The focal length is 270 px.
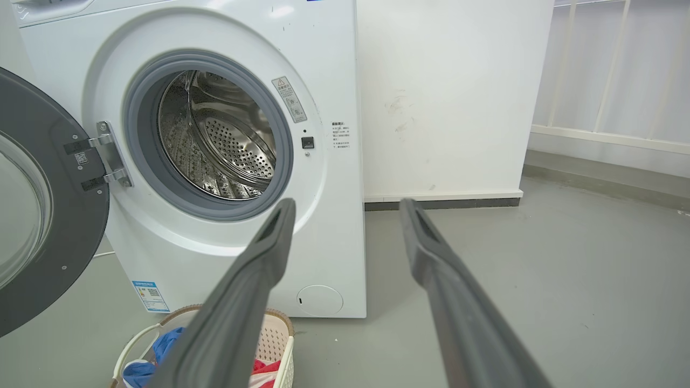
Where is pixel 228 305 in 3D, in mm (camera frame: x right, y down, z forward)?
(-28, 29, 66)

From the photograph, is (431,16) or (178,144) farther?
(431,16)

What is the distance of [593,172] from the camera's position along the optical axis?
50.12 inches

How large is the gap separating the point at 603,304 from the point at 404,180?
2.385 ft

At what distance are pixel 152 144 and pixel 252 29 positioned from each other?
0.35 m

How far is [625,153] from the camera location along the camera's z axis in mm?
1276

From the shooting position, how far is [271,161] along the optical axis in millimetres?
917

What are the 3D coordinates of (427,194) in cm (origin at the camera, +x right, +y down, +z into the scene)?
(37.0, 1.5, 116.1)

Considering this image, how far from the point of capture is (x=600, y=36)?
113.3 centimetres

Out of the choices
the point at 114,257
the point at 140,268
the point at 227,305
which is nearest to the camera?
the point at 227,305

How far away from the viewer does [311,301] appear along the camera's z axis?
66.0 cm

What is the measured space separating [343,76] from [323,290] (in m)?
0.47

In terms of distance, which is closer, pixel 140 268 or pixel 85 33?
pixel 85 33

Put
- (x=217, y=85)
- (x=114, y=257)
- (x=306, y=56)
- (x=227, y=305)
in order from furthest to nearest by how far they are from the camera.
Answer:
(x=114, y=257)
(x=217, y=85)
(x=306, y=56)
(x=227, y=305)

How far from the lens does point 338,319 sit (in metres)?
0.71

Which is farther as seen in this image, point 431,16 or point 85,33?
point 431,16

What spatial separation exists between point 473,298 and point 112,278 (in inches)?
49.41

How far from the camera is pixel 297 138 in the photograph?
1.648 ft

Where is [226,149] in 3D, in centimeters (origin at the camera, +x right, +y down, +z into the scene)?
(-39.3, -14.2, 90.5)

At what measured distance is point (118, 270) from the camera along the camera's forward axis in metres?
0.96

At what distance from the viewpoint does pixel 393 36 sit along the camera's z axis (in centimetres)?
92.6

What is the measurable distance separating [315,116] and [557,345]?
74.7cm

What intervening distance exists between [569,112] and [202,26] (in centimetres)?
168.2
